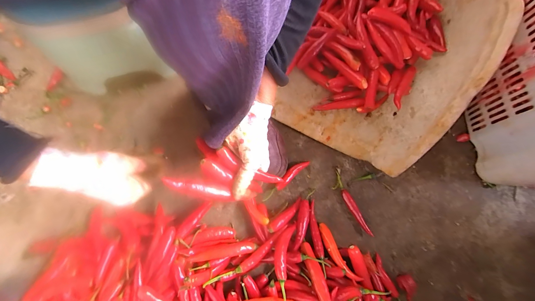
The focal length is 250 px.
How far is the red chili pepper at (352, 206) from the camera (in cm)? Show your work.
Edge pixels: (337, 167), (373, 236)
True size ~ 14.6 cm
Size in the image = sqrt((373 - 337)**2 + (236 - 167)**2) = 78 px
Distance from the camera = focal length * true size / size in the image = 250 * 14.6 / 78 = 46.8 cm
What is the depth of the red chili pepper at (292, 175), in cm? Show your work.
Edge pixels: (276, 189), (307, 161)
True size ~ 7.8 cm
Size in the image = sqrt((307 - 276)**2 + (189 - 161)**2) = 42 px
Distance from the camera = focal length * true size / size in the image = 250 * 7.8 / 42 = 46.4 cm
